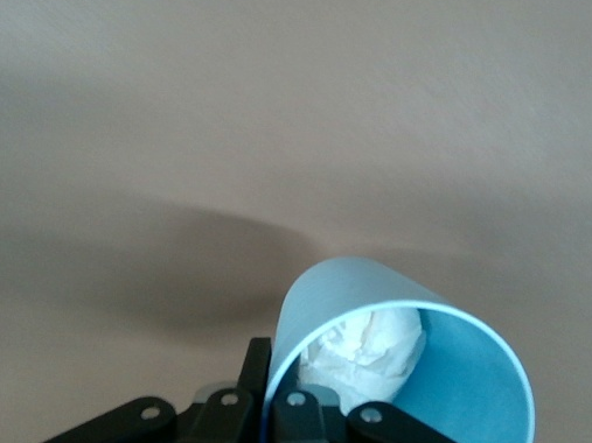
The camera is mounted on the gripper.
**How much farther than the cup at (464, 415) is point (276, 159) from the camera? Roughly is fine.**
~7cm

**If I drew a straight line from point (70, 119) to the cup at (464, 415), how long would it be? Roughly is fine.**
~21cm

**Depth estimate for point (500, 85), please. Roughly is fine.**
~23cm

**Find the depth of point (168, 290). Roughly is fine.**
~24cm

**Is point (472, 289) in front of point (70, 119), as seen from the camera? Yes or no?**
no

